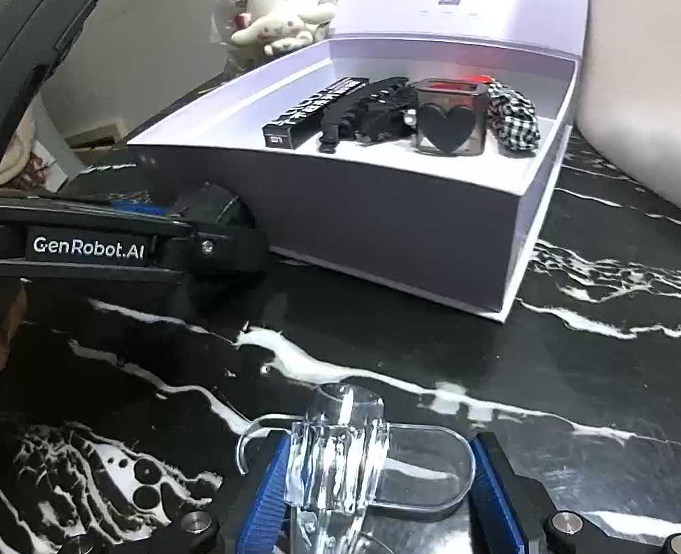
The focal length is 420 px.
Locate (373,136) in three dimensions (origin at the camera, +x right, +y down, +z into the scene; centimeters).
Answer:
(2.1, -9.4, 26.7)

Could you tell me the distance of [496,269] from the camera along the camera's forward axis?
140 millimetres

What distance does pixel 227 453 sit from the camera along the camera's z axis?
0.433ft

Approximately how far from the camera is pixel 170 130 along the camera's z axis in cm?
24.2

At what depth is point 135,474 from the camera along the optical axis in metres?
0.13

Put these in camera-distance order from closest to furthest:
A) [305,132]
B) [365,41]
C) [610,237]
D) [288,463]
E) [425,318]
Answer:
[288,463]
[425,318]
[610,237]
[305,132]
[365,41]

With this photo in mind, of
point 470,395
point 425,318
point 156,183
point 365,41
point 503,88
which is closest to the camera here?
point 470,395

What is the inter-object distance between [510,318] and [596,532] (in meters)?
0.10

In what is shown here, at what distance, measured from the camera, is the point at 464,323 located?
157mm

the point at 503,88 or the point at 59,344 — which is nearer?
the point at 59,344

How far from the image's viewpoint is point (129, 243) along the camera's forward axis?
111 mm

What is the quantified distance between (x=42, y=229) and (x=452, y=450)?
13.8cm

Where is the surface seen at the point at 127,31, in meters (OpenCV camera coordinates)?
(-0.461, -0.535, 0.691)

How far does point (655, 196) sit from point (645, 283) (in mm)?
93

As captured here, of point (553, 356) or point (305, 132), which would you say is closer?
point (553, 356)

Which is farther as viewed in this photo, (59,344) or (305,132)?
(305,132)

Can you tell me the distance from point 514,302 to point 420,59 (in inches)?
9.72

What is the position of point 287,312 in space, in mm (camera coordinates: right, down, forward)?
(-23, 15, 176)

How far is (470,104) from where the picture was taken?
22.1 cm

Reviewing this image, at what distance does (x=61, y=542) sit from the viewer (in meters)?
0.11

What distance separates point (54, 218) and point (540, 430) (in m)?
0.16

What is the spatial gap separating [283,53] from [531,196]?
300mm

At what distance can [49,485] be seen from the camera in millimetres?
129
